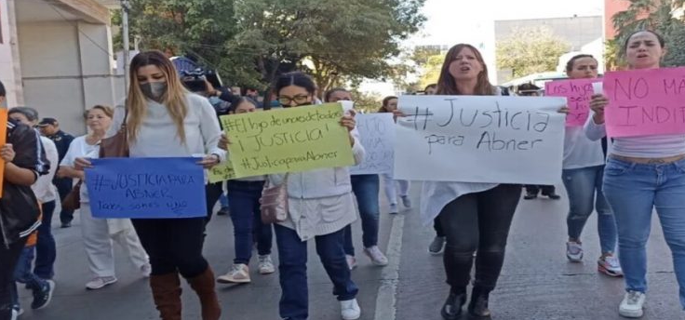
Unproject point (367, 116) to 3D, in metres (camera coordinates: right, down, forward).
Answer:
(0.24, -0.42, 6.61)

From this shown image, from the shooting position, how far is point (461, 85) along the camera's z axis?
13.1ft

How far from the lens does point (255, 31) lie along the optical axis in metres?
25.3

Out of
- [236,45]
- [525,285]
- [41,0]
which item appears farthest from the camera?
[236,45]

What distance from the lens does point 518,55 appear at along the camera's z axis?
68211mm

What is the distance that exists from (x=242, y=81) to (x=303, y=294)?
24314 mm

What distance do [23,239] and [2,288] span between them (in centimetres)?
27

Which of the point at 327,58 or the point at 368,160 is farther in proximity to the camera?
the point at 327,58

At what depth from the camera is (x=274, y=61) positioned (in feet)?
93.8

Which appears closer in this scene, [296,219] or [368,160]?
[296,219]

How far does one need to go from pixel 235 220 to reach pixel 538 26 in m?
74.7

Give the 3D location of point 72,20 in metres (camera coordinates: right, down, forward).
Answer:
(-8.61, -4.43, 21.49)

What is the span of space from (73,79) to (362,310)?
2055cm

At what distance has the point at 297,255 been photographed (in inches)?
150

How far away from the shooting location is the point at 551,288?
4.75 meters

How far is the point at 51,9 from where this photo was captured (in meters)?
19.3

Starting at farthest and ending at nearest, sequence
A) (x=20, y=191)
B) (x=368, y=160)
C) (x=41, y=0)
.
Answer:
(x=41, y=0) > (x=368, y=160) > (x=20, y=191)

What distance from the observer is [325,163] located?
12.4 ft

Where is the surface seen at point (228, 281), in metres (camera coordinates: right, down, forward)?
(-0.88, 0.94, 5.23)

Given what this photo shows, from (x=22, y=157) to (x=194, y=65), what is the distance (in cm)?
850

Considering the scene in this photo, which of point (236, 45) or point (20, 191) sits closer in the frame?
point (20, 191)

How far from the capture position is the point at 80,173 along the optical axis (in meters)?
5.14

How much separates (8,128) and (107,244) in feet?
7.20
